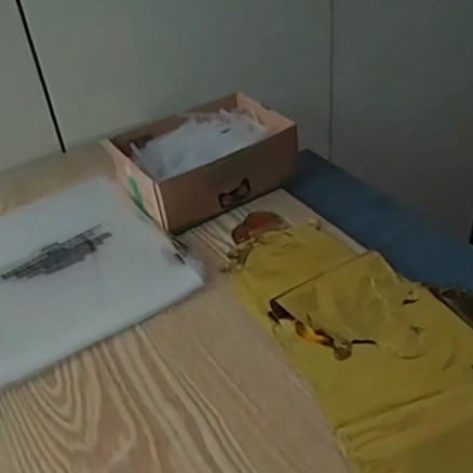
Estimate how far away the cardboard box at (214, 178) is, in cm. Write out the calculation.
Edges: (126, 189), (296, 129)
Physical size ≈ 20.9 cm
Apparent size = sqrt((296 - 126)^2 + (189 - 129)^2) = 180 px
Focal length ≈ 620 px
Distance from the camera = focal length * physical size / apparent size = 620 * 20.9 / 180 = 72.0 cm
